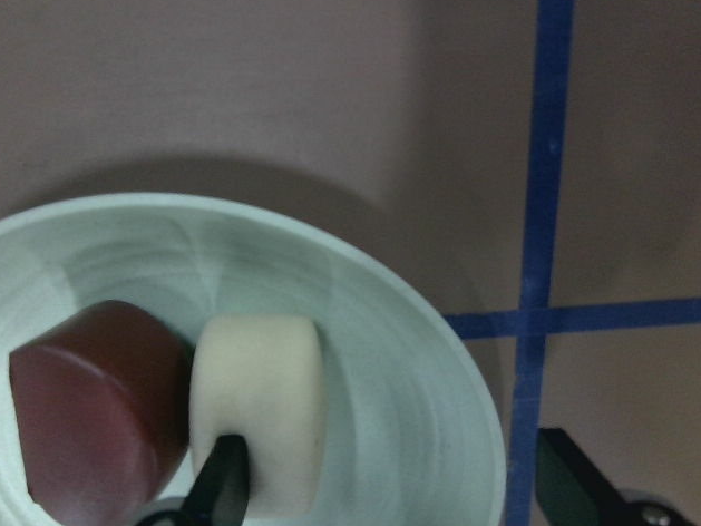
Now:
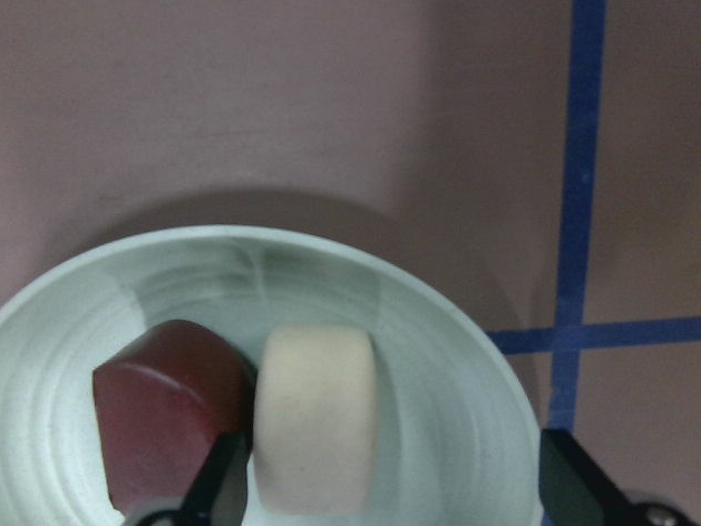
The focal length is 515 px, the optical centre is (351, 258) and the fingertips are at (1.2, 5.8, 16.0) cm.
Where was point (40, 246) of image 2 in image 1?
out of view
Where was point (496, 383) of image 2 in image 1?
[456, 372]
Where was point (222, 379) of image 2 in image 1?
[154, 368]
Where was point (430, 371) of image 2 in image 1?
[387, 357]
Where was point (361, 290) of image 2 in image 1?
[312, 268]
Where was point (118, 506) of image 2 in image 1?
[38, 500]
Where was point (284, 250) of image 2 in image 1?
[225, 224]
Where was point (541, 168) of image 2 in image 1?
[506, 138]
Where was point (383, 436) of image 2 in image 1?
[335, 426]
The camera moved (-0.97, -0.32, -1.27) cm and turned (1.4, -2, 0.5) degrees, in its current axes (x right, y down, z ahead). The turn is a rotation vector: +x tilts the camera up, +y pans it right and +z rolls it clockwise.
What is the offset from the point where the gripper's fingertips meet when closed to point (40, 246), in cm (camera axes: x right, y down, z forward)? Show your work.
Same point in image 1: out of view, so can't triangulate
Depth by eye ≈ 17.0 cm
Right of the camera = (x − centre x) × depth / focal length = (40 − 351) × 17.0 / 515 = -10.3 cm
Down from the camera = (y − centre y) × depth / focal length = (246 − 258) × 17.0 / 515 = -0.4 cm
From the fingertips = (right, down, depth) − fingertips = (-10.3, -0.4, 17.0) − (1.2, 5.8, 16.0) = (-11.5, -6.2, 1.0) cm
Between the fingers? no
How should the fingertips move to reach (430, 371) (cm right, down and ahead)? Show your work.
Same point in image 1: (387, 357)
Lens distortion: small
With the camera's turn undone = (387, 357) rotated by (-1.4, 2, -0.5) degrees = (406, 370)
Shift in x = 406 − 430 = -24 px
Pixels from centre = 406 − 351 = 55 px
Depth = (focal length × move right − pixels from centre × move ahead) / shift = (515 × (-0.97) − 55 × (-1.27)) / (-24) = (-499.55 − (-69.85)) / (-24) = -429.7 / (-24) = 17.9 cm
Right of the camera = (x − centre x) × depth / focal length = (430 − 351) × 17.9 / 515 = 2.7 cm
Down from the camera = (y − centre y) × depth / focal length = (371 − 258) × 17.9 / 515 = 3.9 cm
From the fingertips = (right, down, depth) − fingertips = (2.7, 3.9, 17.9) − (1.2, 5.8, 16.0) = (1.5, -1.9, 1.9) cm
Between the fingers? no
